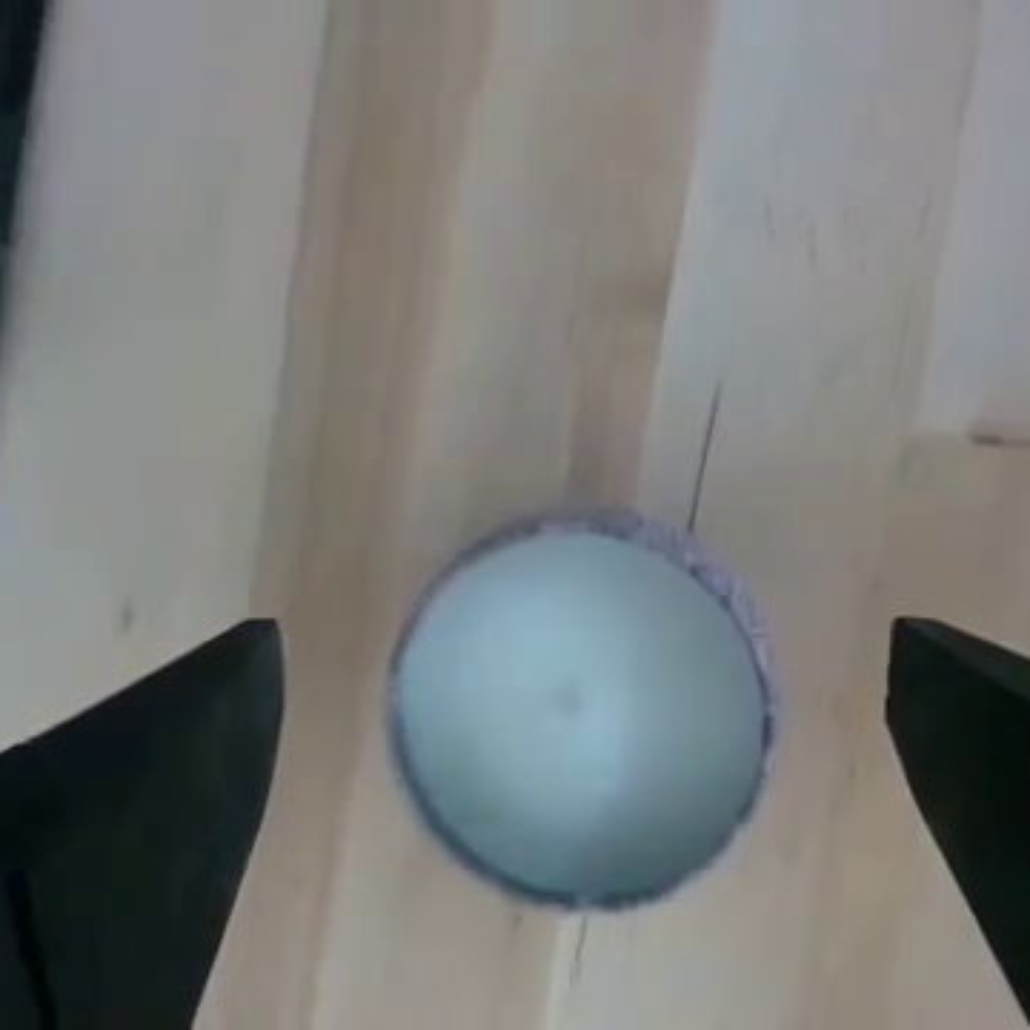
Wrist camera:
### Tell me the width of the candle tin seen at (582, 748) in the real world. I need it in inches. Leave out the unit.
2.3

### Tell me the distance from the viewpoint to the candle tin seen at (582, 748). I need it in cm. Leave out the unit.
14.2

